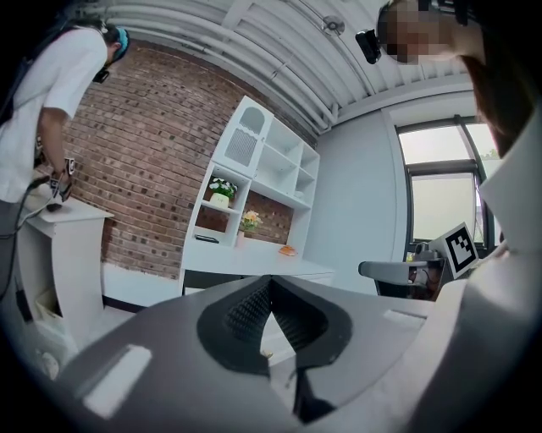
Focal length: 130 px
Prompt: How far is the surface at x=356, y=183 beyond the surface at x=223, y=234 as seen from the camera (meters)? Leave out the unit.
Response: 0.277

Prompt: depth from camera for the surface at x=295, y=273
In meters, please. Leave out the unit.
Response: 0.641

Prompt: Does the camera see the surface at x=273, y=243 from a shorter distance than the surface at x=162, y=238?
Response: nope

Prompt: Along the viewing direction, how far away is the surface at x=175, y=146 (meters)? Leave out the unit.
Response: 0.814

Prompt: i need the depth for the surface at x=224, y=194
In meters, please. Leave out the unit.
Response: 0.824

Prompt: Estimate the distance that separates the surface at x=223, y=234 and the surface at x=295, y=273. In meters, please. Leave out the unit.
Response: 0.632

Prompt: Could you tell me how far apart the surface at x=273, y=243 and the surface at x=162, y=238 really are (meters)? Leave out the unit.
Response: 0.989

